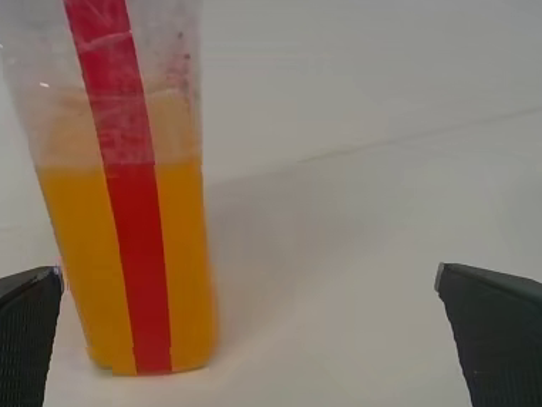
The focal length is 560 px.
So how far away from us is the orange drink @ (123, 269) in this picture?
15.5 cm
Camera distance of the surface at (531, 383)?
7.9 cm
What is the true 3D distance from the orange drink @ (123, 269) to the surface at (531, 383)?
10.8 cm
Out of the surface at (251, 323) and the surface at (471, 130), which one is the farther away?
the surface at (471, 130)
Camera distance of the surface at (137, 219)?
14.7 cm
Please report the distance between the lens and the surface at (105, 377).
17.8 cm
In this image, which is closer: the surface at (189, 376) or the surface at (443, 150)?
the surface at (189, 376)
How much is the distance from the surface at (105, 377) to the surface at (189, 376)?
2.8 cm
